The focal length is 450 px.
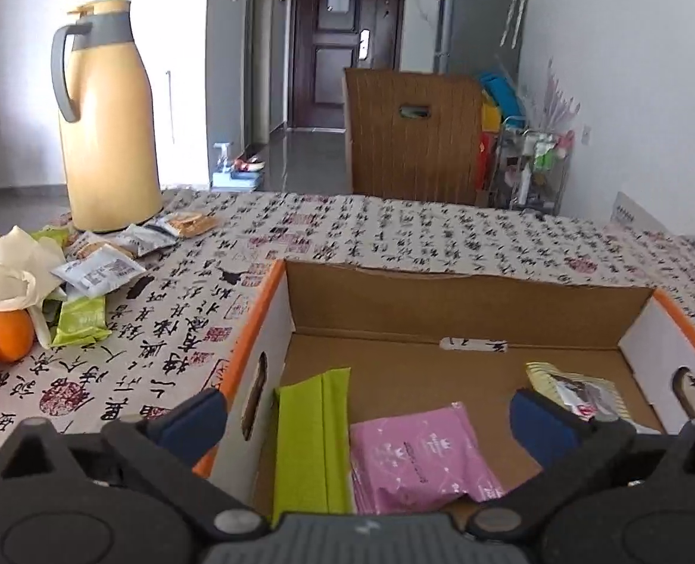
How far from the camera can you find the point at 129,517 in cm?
5.4

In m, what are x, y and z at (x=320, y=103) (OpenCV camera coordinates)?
(-0.306, -1.899, 4.481)

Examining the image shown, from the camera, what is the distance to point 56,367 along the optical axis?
0.309 m

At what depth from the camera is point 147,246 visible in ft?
1.560

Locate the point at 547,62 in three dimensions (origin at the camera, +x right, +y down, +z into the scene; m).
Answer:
(1.121, -1.259, 2.127)

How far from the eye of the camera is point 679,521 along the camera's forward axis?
46mm

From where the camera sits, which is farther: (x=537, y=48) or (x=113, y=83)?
(x=537, y=48)

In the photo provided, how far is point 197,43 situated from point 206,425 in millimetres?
2747

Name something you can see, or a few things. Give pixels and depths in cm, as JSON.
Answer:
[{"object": "tabletop", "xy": [433, 226], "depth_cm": 58.9}]

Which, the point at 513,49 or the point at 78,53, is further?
the point at 513,49

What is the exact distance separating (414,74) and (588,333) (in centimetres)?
96.4

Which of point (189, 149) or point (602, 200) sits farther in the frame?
point (189, 149)

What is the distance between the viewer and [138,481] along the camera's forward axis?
71 mm

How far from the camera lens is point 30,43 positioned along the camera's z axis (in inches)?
86.66

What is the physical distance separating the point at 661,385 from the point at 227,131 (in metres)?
3.132

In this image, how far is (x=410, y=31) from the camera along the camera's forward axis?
4.050 meters

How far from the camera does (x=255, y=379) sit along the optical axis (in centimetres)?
26.7

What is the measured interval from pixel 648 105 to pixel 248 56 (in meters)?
2.963
